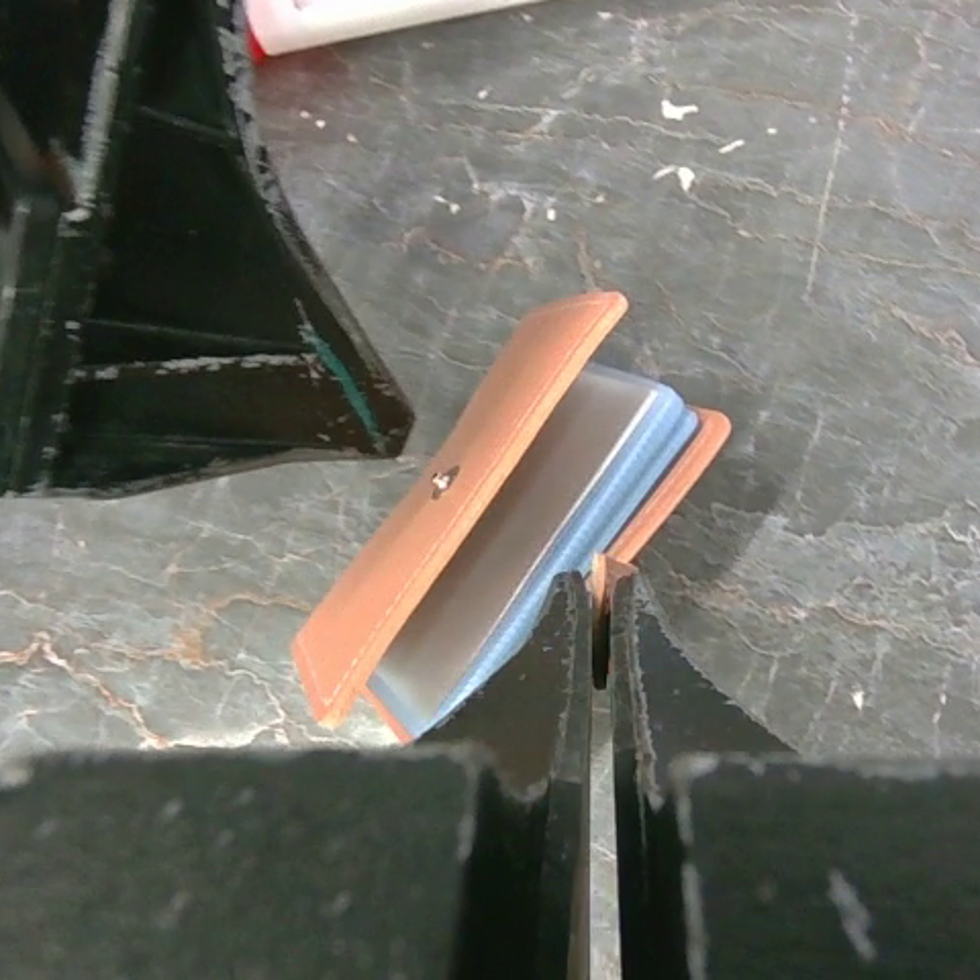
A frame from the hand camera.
**Measure the sideways offset of the card holder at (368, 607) from the jaws. Report lengths in centimetres.**
4.9 cm left.

**The card holder: how far in front of the fingers, along the direction the hand points? Report lengths in centimetres.**
1.5 cm.

